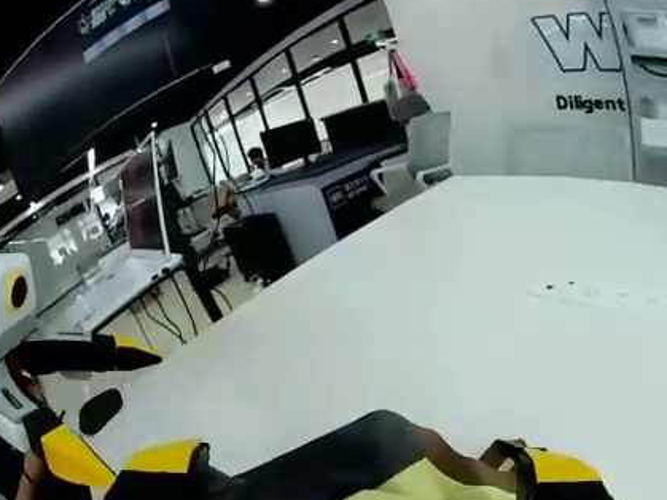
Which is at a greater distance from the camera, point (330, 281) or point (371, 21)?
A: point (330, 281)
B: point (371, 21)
B

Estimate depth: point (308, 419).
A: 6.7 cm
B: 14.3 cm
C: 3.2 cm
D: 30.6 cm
D

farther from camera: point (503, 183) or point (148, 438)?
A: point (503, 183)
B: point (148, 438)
A

